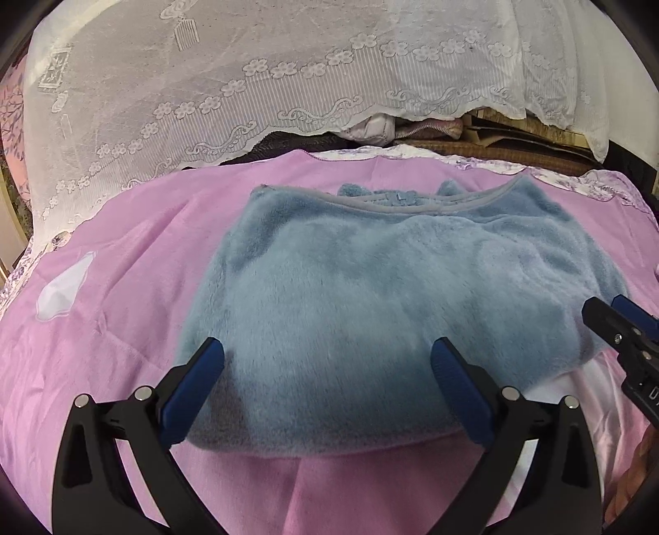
> Depth estimate for point (507, 315), please. Round it.
It's 5 in away.
> Say which is nearer to the lens: the blue-grey plush garment located at (391, 296) or the smooth pink-lilac bed cover located at (136, 288).
The blue-grey plush garment, it seems.
> Say the depth of point (128, 407). Round it.
2 in.
> How far does point (193, 269) lie from the point of view of this shot? Round it.
About 9 in from the camera.
> Is point (282, 98) further back in the scene than point (310, 447)? Answer yes or no.
Yes
> Compute the depth of point (533, 348) in camera coordinates. Round it.
Depth: 4 in.
